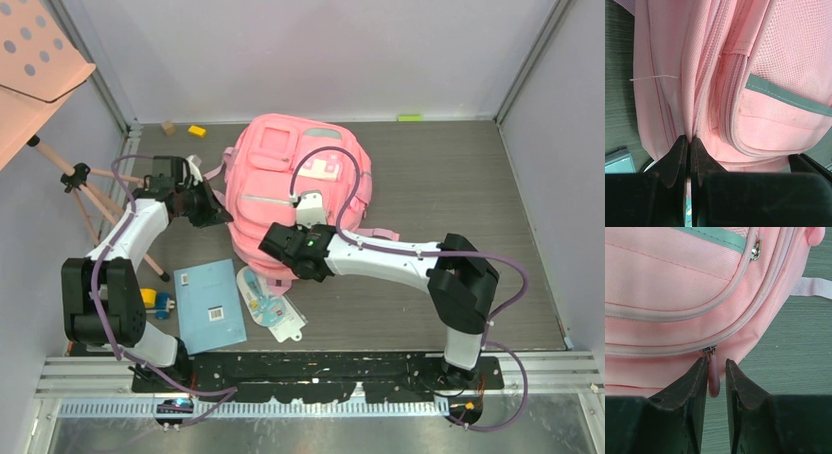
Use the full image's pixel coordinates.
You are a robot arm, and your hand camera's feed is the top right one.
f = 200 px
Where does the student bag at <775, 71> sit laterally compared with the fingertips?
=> 68 mm to the right
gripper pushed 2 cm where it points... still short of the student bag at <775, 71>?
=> yes
